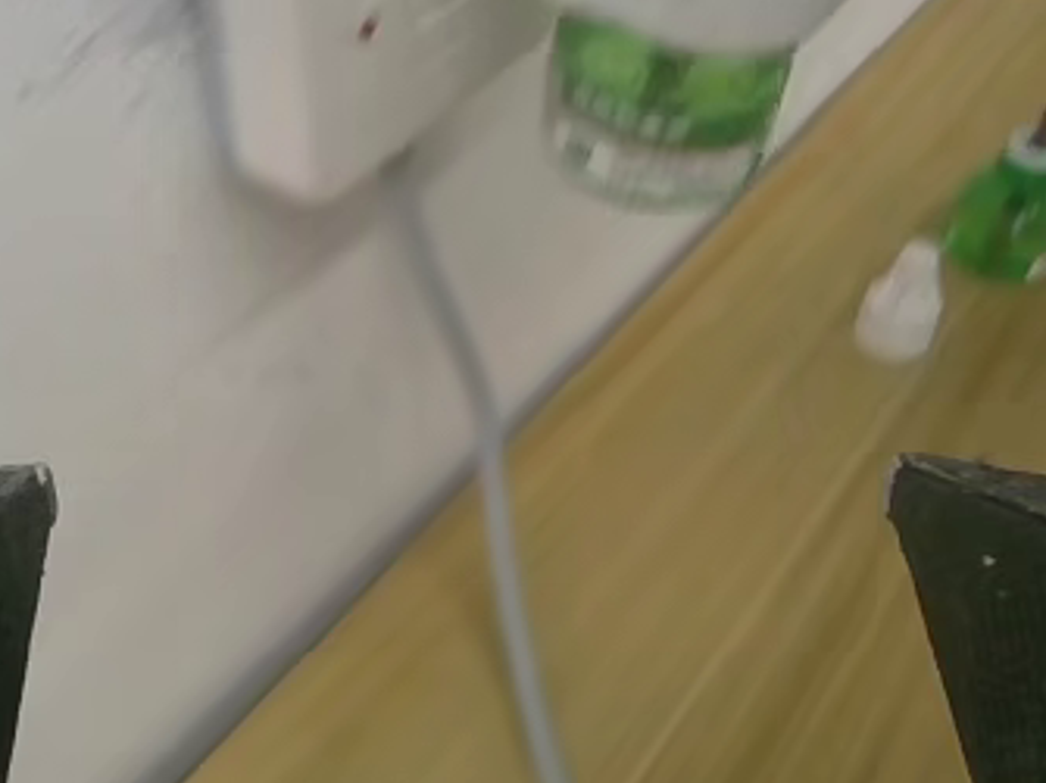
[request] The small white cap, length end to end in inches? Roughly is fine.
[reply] Based on the photo, the length of the small white cap is estimated at 2 inches.
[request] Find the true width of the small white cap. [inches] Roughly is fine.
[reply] To fit around the small white cap, the fingers should spread 1 inch.
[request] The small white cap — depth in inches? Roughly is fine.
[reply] The depth of the small white cap is 17 inches.
